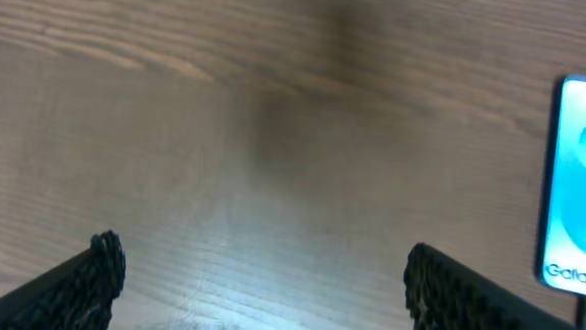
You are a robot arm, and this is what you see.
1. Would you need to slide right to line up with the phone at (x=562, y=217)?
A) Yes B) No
A) Yes
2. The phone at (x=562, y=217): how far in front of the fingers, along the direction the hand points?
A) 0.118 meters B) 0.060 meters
A) 0.118 meters
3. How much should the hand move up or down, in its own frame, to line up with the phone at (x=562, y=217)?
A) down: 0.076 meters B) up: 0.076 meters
A) down: 0.076 meters
